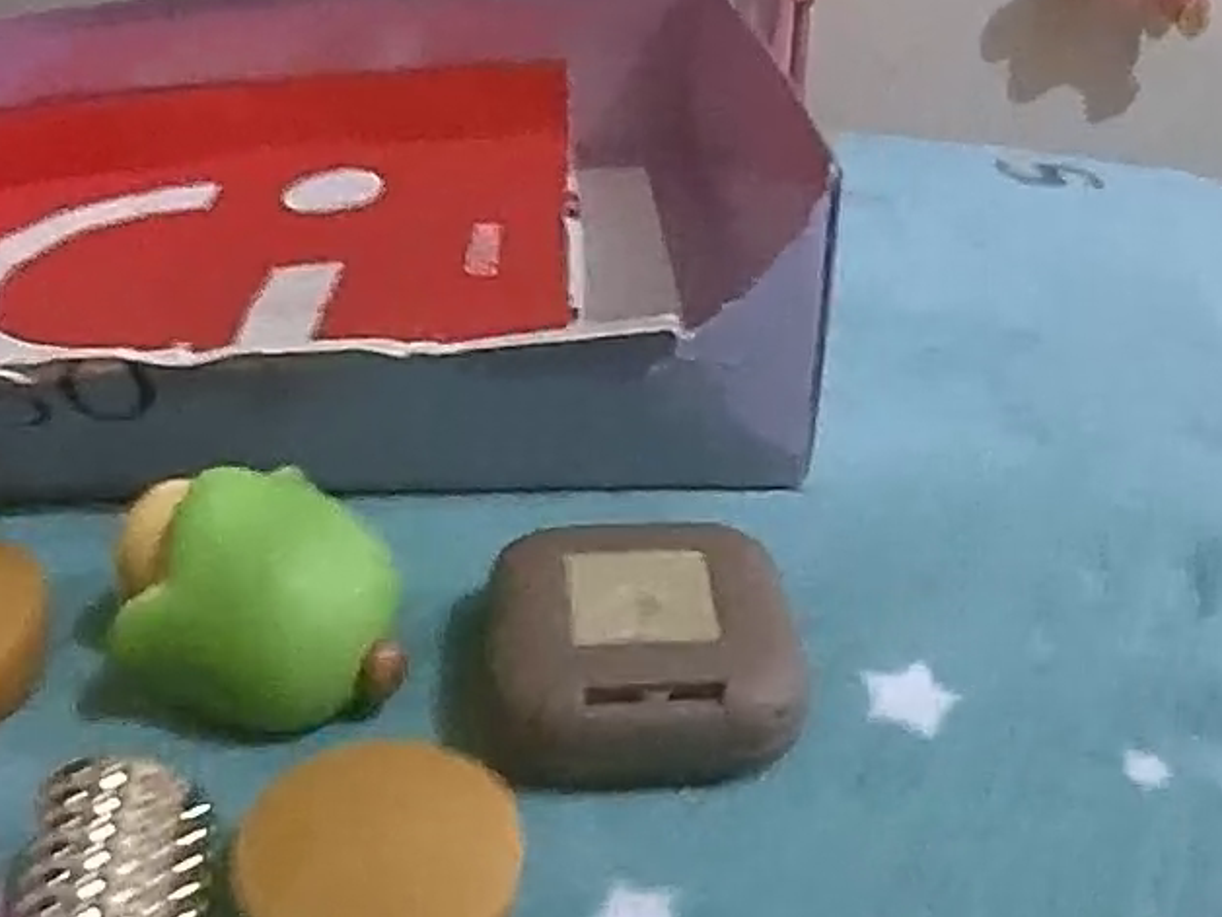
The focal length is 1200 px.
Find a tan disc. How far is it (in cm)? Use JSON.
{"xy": [384, 867], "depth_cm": 14.3}
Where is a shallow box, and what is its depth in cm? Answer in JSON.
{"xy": [789, 349], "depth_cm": 21.6}
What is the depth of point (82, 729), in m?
0.181
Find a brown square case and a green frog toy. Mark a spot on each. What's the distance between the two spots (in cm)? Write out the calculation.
Brown square case: pixel (646, 649), depth ≈ 17.4 cm
Green frog toy: pixel (251, 622), depth ≈ 16.8 cm
Gap across the image ≈ 5.8 cm
Depth gap = 17.4 − 16.8 = 0.6 cm
Straight-line distance = √(gap across the image² + depth gap²) = √(5.8² + 0.6²) = 5.8 cm
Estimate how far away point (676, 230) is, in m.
0.346
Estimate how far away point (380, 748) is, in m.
0.158
